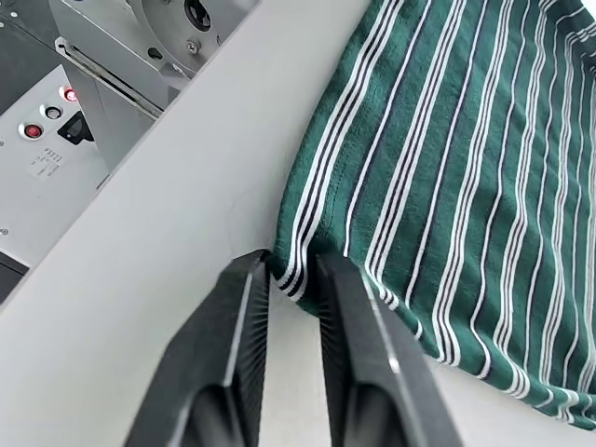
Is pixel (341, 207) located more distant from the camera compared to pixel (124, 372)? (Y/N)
Y.

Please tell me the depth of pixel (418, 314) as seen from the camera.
Roughly 11 cm.

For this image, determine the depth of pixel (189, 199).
Roughly 10 cm.

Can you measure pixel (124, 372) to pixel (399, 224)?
Roughly 11 cm.

